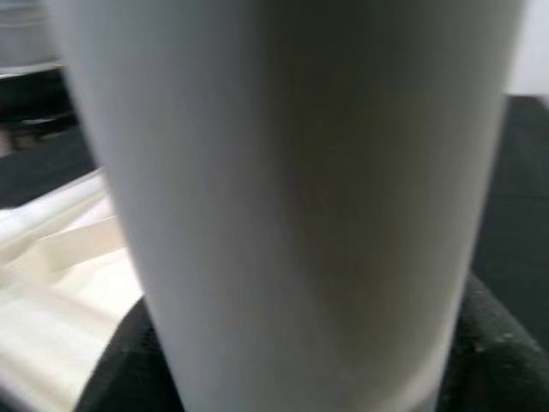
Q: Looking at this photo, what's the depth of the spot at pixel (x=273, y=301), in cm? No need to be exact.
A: 6 centimeters
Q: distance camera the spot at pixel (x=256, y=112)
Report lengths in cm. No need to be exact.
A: 5 centimeters
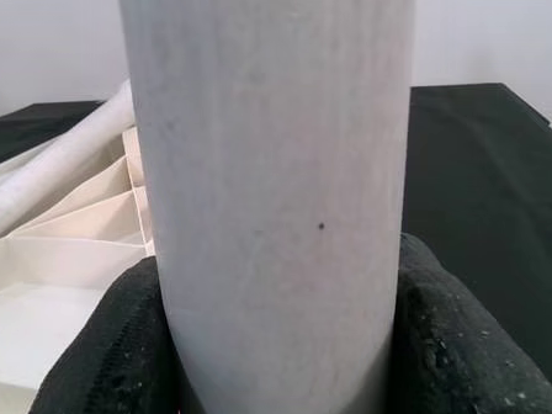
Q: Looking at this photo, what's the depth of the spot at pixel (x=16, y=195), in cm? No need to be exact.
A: 38 centimeters
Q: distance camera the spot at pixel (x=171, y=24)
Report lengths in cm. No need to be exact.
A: 5 centimeters
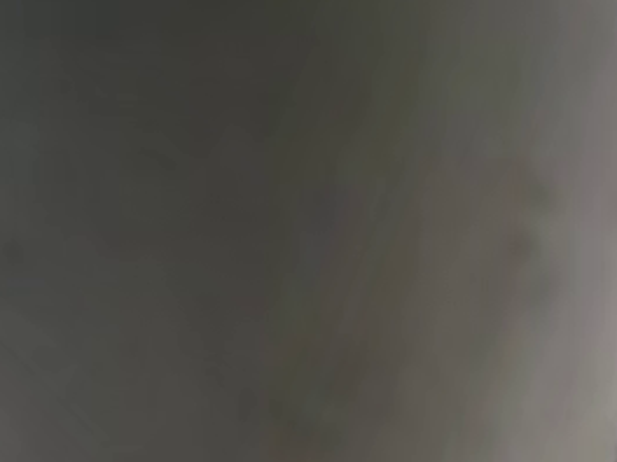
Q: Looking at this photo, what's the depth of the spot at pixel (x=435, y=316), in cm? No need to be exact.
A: 6 centimeters
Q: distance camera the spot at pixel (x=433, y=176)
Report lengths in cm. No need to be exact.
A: 6 centimeters
